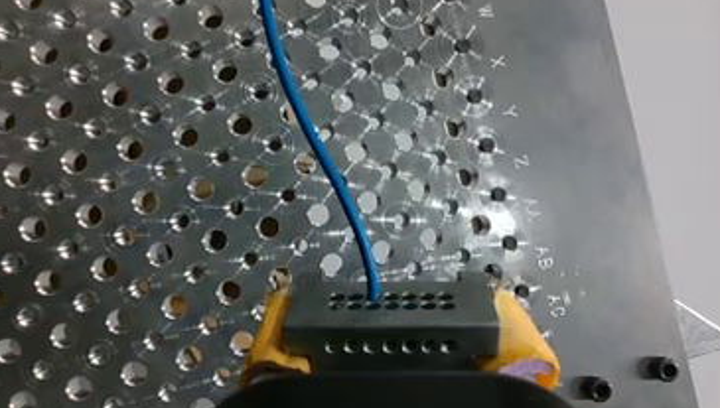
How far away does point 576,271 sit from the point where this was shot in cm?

23.6 centimeters.

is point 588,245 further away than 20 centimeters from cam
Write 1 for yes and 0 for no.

1

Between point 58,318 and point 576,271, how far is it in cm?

19.8 centimeters.

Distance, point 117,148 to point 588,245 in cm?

18.5 centimeters.

